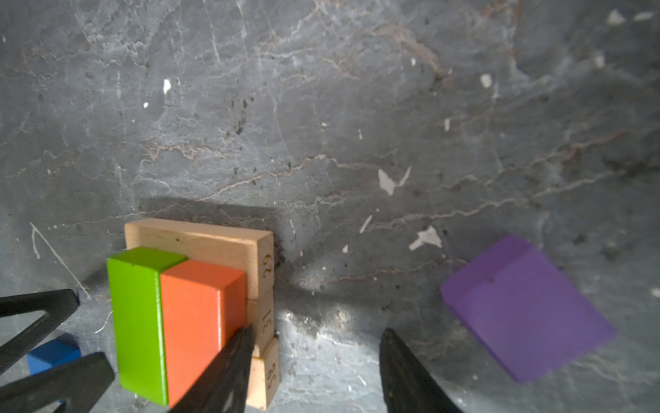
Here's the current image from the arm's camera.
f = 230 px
Measuring sideways from the purple block @ (514, 300), which edge of the frame, right or left, could a ruler reach only in the longest distance?
Left.
Splitting the image down the middle, would the right piece hold more or less of the purple block @ (514, 300) than the left piece?
More.
